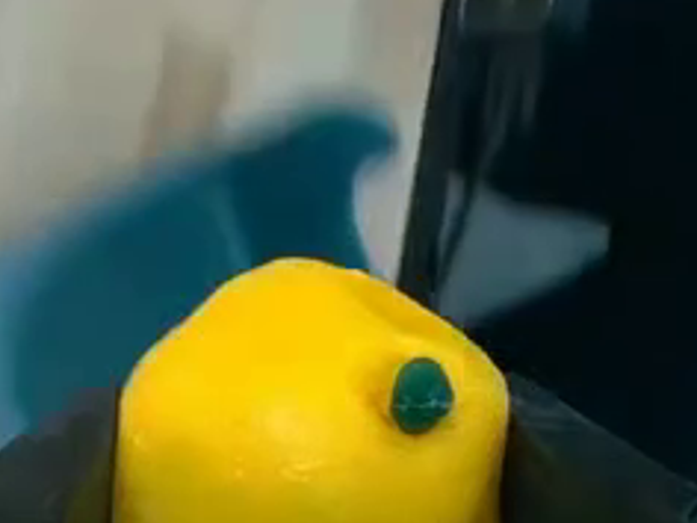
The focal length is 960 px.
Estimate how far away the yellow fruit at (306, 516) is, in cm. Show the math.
Real size ≈ 3.6 cm
Edge pixels: (115, 513), (496, 519)
Apparent size = sqrt((496 - 115)^2 + (519 - 513)^2) = 381 px
Distance from the camera = focal length * real size / apparent size = 960 * 3.6 / 381 = 9.1 cm
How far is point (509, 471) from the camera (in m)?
0.089
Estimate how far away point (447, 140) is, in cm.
40.8
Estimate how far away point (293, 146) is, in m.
0.294
